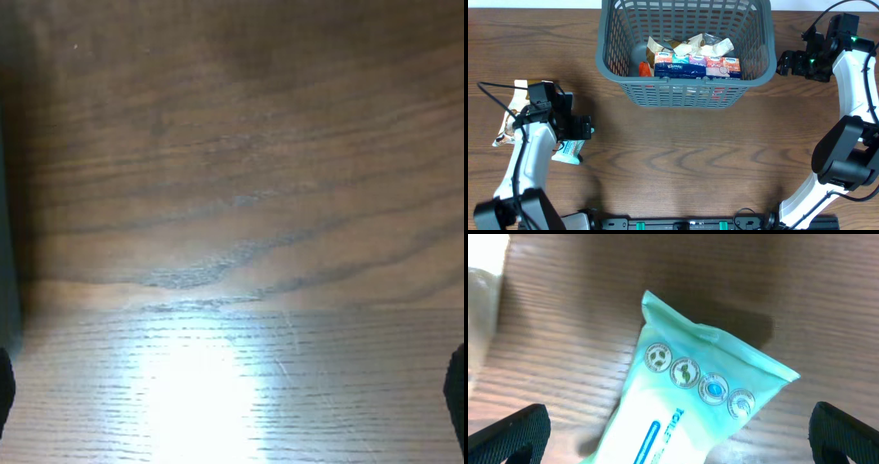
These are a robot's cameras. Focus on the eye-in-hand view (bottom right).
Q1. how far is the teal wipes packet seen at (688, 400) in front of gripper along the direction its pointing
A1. About 2.2 centimeters.

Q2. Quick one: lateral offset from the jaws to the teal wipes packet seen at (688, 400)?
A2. About 1.1 centimeters right, I think.

